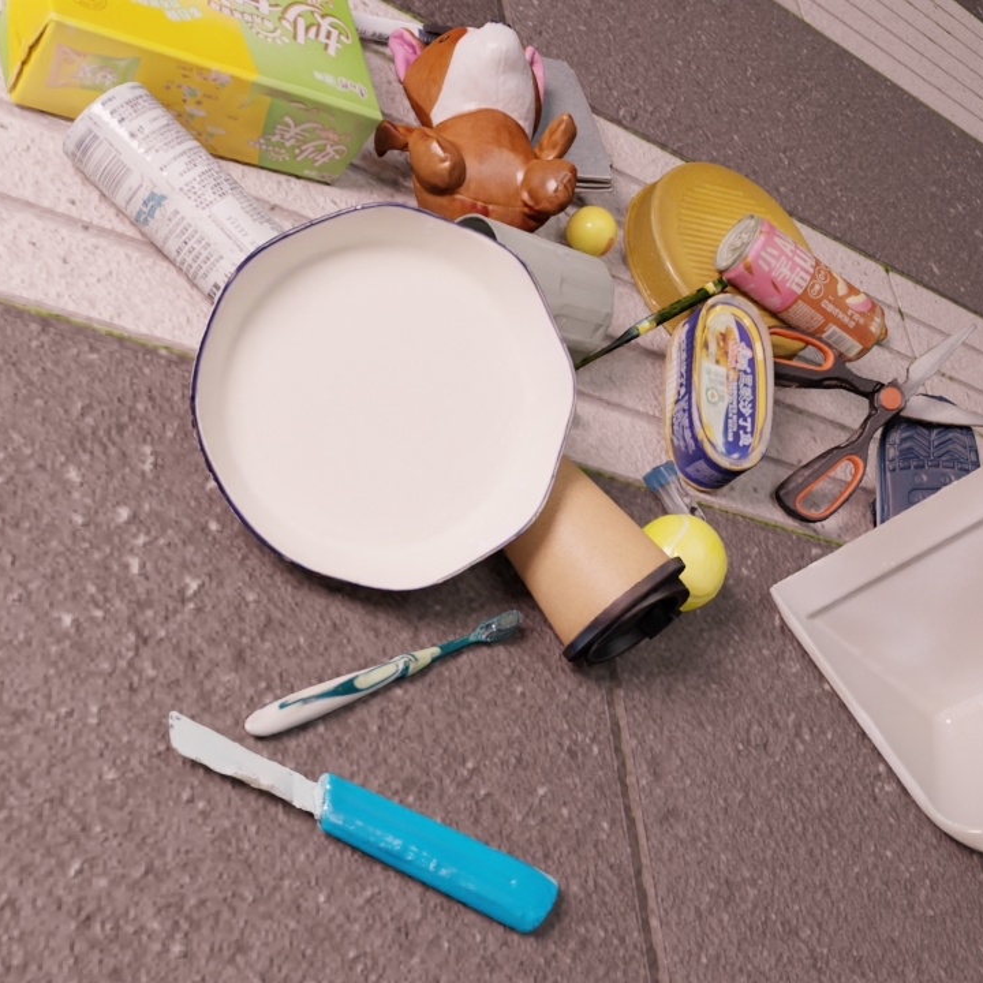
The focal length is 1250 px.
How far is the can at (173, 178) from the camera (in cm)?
70.4
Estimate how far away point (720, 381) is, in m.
0.928
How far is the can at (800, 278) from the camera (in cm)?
104.0
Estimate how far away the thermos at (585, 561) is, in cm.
76.5
